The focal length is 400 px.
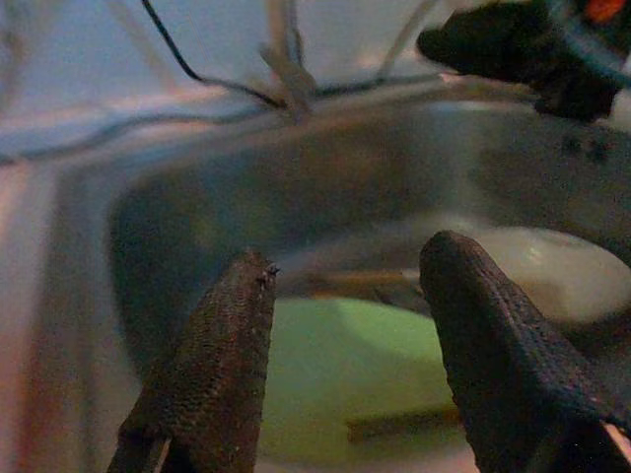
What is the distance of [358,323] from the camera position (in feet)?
1.35

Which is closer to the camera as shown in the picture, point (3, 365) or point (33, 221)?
point (3, 365)

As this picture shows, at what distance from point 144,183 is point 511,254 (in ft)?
1.31

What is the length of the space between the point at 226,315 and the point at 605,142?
47.0cm

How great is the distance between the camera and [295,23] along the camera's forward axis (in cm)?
43.6

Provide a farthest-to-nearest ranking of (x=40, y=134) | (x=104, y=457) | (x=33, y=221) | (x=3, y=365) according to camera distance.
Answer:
(x=40, y=134)
(x=33, y=221)
(x=3, y=365)
(x=104, y=457)

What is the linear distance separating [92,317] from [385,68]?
0.51m

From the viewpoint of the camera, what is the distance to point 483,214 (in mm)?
529

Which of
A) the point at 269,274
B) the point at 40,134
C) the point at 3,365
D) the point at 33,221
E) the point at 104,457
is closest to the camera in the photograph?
the point at 269,274

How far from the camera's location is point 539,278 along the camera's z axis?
429 mm

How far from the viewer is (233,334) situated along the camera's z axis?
0.220 feet

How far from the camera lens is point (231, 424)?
62 millimetres

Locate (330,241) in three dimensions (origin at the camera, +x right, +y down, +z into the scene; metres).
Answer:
(0.016, 0.005, 0.520)

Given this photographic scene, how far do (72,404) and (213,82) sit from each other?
0.39m

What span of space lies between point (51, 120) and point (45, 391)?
0.34 m

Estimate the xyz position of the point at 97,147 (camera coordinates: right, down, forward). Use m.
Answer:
(-0.235, -0.097, 0.423)

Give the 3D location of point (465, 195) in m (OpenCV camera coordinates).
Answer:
(0.197, -0.057, 0.535)

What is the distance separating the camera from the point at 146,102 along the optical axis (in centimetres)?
43.9

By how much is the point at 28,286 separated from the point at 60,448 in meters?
0.13

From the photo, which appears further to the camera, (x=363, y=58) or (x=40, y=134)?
(x=363, y=58)

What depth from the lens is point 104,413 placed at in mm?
159

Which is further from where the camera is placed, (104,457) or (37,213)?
(37,213)

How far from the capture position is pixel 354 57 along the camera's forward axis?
54.3cm
